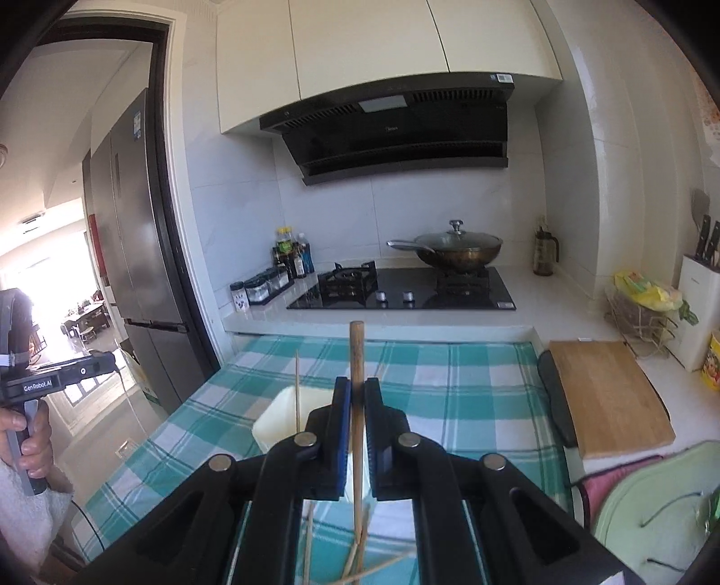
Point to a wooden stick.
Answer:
[358,360]

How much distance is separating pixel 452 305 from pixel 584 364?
43.4cm

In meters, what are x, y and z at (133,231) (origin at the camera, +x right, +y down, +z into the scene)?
(-0.967, -0.346, 0.882)

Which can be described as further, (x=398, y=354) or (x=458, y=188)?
(x=458, y=188)

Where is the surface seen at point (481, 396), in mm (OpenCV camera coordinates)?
(259, 174, 508)

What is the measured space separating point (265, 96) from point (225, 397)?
996 mm

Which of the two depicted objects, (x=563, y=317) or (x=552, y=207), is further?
(x=552, y=207)

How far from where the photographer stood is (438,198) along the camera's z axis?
1.072 m

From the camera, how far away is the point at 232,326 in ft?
3.117

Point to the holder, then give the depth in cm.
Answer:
[279,419], 40.1 cm

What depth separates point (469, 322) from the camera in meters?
0.686

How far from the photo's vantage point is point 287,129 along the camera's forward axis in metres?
0.879

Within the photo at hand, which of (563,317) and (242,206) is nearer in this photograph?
(563,317)

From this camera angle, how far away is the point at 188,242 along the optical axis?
78.4 cm

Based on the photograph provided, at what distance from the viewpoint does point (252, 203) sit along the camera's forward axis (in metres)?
1.086

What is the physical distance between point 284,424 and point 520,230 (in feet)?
3.750

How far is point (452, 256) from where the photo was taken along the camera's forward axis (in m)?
0.784

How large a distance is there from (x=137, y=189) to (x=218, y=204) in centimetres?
39.4

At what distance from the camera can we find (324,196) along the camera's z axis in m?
1.221
